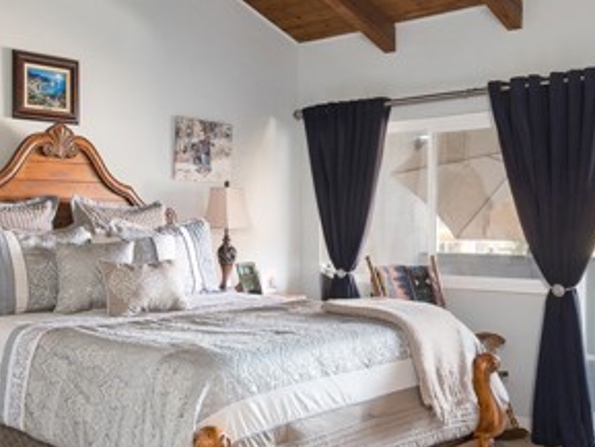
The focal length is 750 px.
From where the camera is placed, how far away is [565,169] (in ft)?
13.3

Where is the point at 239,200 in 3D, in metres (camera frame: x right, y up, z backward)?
(-0.36, 0.14, -4.61)

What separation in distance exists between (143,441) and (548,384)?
2.68 metres

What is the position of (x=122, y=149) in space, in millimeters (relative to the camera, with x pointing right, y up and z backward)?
(-1013, 427, -4294)

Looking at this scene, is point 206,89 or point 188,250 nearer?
point 188,250

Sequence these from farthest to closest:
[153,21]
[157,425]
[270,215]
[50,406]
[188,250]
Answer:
[270,215] > [153,21] > [188,250] > [50,406] > [157,425]

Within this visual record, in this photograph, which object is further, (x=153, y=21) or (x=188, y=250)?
(x=153, y=21)

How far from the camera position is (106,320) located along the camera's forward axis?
2.90 meters

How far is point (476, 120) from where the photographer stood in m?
4.60

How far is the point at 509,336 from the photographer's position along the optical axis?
4.45m

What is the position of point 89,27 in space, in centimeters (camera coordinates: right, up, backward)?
(-115, 108, -411)

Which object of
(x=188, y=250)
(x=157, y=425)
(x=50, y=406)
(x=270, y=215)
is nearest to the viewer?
(x=157, y=425)

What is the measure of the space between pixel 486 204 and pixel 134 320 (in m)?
2.49

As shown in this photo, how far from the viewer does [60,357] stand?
244cm

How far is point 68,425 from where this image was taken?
2306 mm

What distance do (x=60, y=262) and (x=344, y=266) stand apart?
2.29 meters

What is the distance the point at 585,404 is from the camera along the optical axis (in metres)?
3.95

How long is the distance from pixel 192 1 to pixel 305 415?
10.6 ft

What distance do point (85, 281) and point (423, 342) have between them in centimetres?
146

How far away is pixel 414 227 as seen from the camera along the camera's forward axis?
4.90m

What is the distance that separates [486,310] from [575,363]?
69 centimetres

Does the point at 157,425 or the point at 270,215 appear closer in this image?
the point at 157,425

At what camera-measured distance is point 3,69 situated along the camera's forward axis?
3.73 metres
